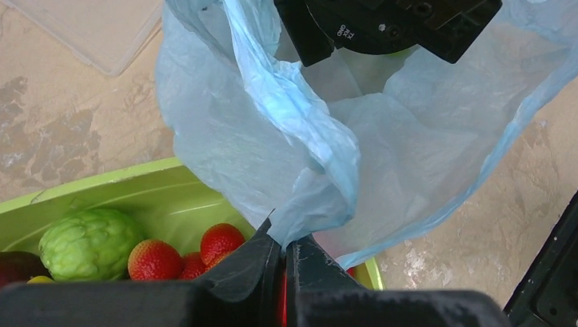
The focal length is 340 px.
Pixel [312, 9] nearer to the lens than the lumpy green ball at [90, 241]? yes
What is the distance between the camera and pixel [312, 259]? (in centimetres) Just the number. 9.0
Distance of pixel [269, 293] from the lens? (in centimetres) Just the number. 8.1
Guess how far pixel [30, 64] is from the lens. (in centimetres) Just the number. 37.7
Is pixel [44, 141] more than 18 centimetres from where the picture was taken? yes
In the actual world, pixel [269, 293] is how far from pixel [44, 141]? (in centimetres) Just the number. 37.2
